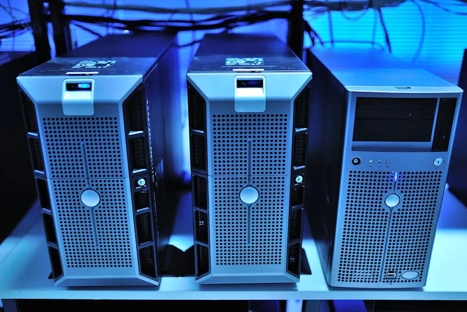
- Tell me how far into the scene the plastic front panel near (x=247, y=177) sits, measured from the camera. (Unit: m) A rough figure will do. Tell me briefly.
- Maybe 1.4 m.
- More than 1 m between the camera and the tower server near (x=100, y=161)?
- yes
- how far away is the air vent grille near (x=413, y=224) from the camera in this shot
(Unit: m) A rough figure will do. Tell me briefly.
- I'd estimate 1.4 m.
